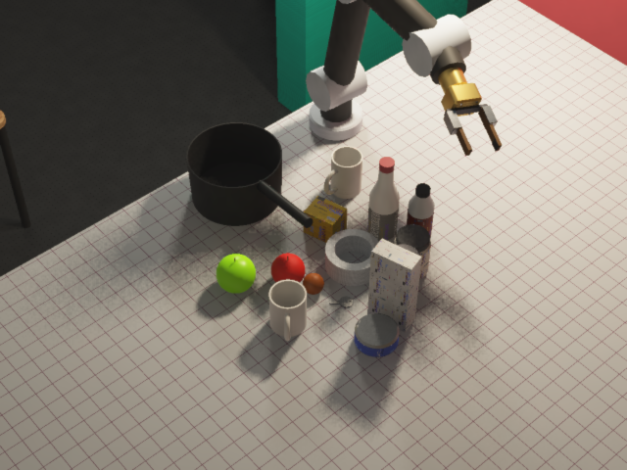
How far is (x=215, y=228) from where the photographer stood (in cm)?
234.5

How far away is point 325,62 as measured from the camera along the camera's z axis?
7.921 ft

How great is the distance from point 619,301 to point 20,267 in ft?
3.942

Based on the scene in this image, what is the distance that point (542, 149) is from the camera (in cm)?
251.6

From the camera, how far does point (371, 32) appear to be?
12.858ft

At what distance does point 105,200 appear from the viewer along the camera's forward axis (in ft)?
12.140

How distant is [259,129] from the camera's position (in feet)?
7.852

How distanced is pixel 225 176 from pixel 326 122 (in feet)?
0.868

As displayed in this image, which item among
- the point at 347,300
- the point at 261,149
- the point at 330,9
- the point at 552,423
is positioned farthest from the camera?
the point at 330,9

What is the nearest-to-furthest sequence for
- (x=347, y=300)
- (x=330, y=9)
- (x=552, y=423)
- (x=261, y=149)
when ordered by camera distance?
1. (x=552, y=423)
2. (x=347, y=300)
3. (x=261, y=149)
4. (x=330, y=9)

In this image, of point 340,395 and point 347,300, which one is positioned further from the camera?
point 347,300

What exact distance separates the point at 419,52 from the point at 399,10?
0.298 ft

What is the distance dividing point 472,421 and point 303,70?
6.614 feet

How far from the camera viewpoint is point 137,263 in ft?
7.473

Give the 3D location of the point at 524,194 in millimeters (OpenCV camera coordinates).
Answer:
(455, -88, 2418)

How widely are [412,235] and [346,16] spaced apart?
0.466 metres

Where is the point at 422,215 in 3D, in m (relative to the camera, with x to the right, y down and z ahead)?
(0.218, -0.038, 2.236)

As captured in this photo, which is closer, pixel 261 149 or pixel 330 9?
pixel 261 149

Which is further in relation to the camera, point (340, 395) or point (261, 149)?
point (261, 149)

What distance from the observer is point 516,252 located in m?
2.304

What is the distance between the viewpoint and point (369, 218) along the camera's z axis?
2.249 m

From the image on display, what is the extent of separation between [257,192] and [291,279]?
21.1cm

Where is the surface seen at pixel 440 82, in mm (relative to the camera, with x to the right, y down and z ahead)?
(247, -297, 2187)
